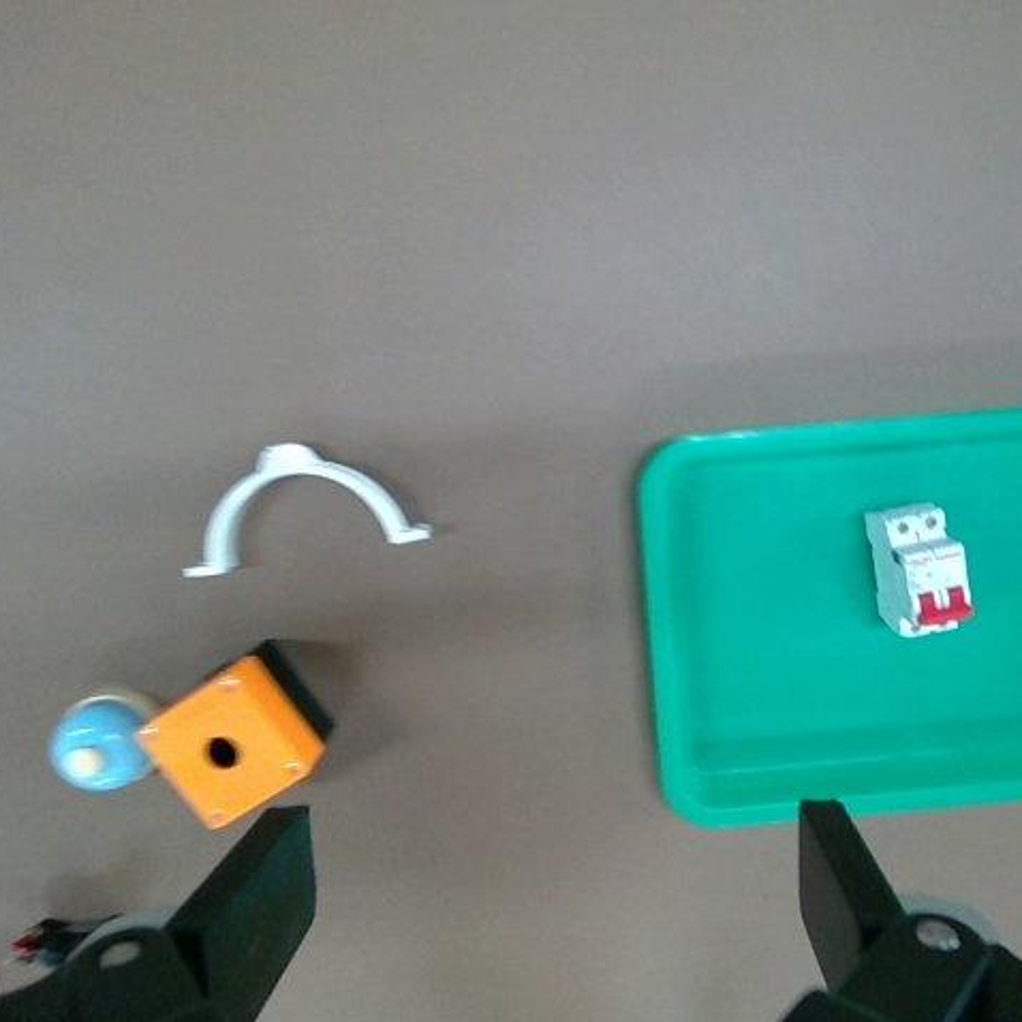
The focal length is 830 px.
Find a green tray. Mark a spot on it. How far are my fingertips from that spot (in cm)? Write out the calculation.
Where the fingertips would meet: pixel (555, 817), depth ~ 16.4 cm
Green tray: pixel (787, 695), depth ~ 56.4 cm
Ahead = object depth - fingertip depth = 56.4 - 16.4 = 40.0 cm
Right of the fingertips ~ 13.2 cm
Down from the fingertips ~ 6.3 cm
Straight-line distance = sqrt(ahead**2 + right**2 + down**2) = sqrt(40.0**2 + 13.2**2 + 6.3**2) = 42.6 cm
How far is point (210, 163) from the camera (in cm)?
48.6
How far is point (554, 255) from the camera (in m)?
0.502
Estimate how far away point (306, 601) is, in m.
0.543
